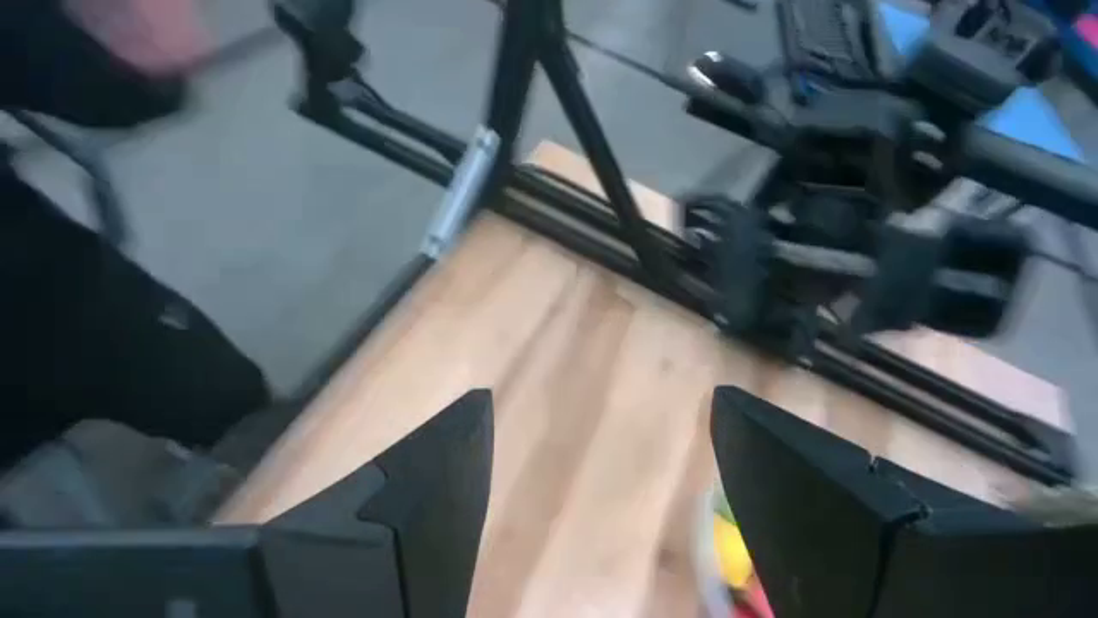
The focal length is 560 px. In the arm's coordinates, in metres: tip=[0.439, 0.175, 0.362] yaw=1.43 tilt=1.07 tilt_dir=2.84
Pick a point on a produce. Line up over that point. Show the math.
Produce: pixel (729, 553)
Going straight down, the gripper lands: below the picture
Offset right in the picture ≈ 0.228 m
Offset up in the picture ≈ 0.079 m
Picture right, in the arm's axes = (cos(yaw), sin(yaw)) = (cos(1.43), sin(1.43)) = (0.140, 0.990)
Picture up, in the arm's axes = (-sin(yaw), cos(yaw)) = (-0.990, 0.140)
Move = offset right × picture right + offset up × picture up = 0.228 × (0.140, 0.990) + 0.079 × (-0.990, 0.140) = (-0.046, 0.237) m
Target = tip + move = (0.439, 0.175) + (-0.046, 0.237) = (0.393, 0.412) m
Distance to move = √((-0.046)² + 0.237²) = 0.241 m
Already lined up (within 0.02 m)? 0.241 ≥ 0.02, so no
